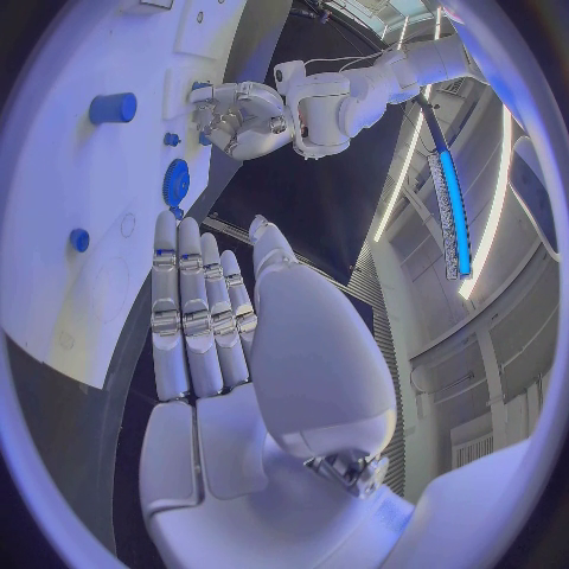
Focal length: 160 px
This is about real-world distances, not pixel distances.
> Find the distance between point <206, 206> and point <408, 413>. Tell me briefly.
Approximately 188.3 cm.
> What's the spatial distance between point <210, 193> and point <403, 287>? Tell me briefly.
258.5 cm
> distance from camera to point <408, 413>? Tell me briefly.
Depth: 99.3 cm.
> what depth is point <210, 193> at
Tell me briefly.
Looks like 42.8 cm.
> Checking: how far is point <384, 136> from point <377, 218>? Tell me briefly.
roughly 188.7 cm
